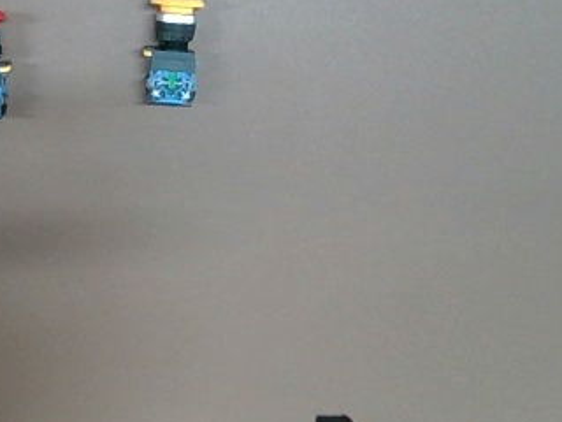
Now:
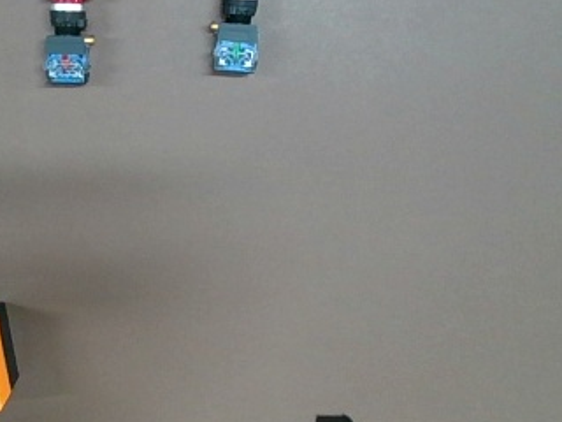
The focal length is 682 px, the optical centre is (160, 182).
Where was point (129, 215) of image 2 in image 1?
[56, 258]
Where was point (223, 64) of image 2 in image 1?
[158, 95]
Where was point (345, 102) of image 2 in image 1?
[292, 132]
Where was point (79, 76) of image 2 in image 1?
out of view
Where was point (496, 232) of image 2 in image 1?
[448, 266]
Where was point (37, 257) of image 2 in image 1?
out of view
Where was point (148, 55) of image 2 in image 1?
[73, 82]
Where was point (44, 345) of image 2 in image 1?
out of view
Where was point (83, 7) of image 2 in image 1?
out of view
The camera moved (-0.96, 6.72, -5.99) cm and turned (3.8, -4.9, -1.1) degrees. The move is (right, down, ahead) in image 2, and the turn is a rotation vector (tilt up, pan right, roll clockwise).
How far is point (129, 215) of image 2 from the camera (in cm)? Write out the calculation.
Match in image 1: (56, 258)
Lens distortion: small
Corrected for the turn = (56, 258) rotated by (-3.8, 4.9, 1.1) degrees = (113, 302)
Disparity in y = 302 - 215 = 87 px
Pixels from centre = 302 - 182 = 120 px
Depth = (focal length · move down - pixels from centre · move ahead) / disparity = (682 · 6.72 - 120 · (-5.99)) / 87 = (4583.04 - (-718.8)) / 87 = 5301.84 / 87 = 60.9 cm
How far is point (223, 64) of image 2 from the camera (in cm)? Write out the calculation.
Match in image 1: (158, 95)
Lens distortion: small
Corrected for the turn = (158, 95) rotated by (-3.8, 4.9, 1.1) degrees = (218, 141)
Disparity in y = 141 - 64 = 77 px
Pixels from centre = 141 - 182 = -41 px
Depth = (focal length · move down - pixels from centre · move ahead) / disparity = (682 · 6.72 - (-41) · (-5.99)) / 77 = (4583.04 - 245.59) / 77 = 4337.45 / 77 = 56.3 cm
